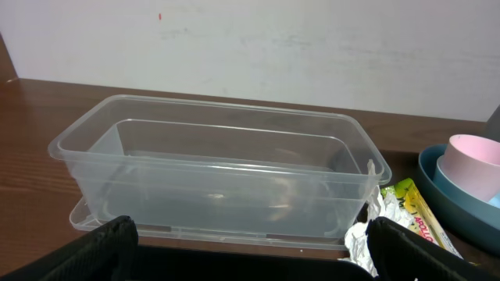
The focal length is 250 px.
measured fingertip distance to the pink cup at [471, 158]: 0.33 meters.
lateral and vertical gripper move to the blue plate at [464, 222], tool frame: 0.25 meters right; 0.14 meters down.
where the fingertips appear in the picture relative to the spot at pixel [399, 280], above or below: Above.
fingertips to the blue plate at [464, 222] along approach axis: 0.15 meters.
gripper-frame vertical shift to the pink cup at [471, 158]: 0.08 meters down.
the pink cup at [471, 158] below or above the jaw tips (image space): Above.
